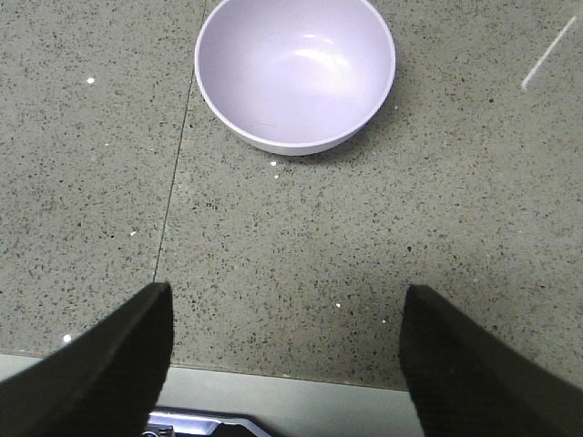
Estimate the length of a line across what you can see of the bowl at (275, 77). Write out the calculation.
Actual span ≈ 12.8 cm
Endpoints: (196, 77), (393, 77)
Span in the image = 393 - 196 = 197 px
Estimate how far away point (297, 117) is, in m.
0.340
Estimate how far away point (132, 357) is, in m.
0.089
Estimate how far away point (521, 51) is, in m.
0.372
